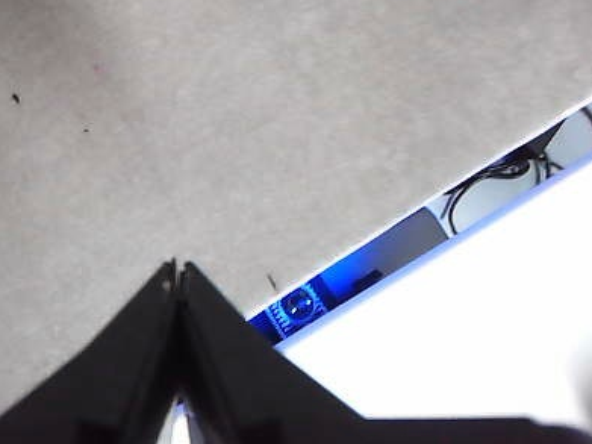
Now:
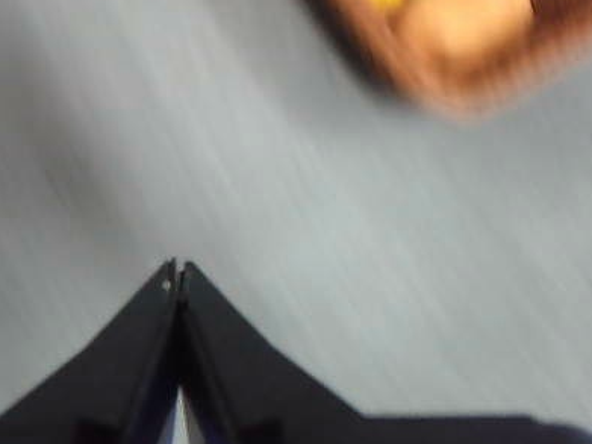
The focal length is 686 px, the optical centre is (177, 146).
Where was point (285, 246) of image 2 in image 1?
out of view
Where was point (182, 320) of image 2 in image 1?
on the gripper
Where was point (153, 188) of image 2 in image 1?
out of view
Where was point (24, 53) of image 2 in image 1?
out of view
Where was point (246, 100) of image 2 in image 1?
out of view
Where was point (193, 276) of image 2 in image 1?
on the gripper
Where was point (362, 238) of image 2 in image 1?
out of view
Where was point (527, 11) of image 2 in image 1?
out of view
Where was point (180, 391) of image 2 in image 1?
on the gripper
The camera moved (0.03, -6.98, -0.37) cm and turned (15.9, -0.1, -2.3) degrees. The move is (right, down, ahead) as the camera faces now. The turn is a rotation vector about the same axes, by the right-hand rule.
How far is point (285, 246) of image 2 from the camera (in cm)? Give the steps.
In image 1: out of view, so can't triangulate
Depth ≈ 39.3 cm
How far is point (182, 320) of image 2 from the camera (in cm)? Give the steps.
In image 1: it moves with the camera, so can't triangulate
Depth ≈ 10.9 cm
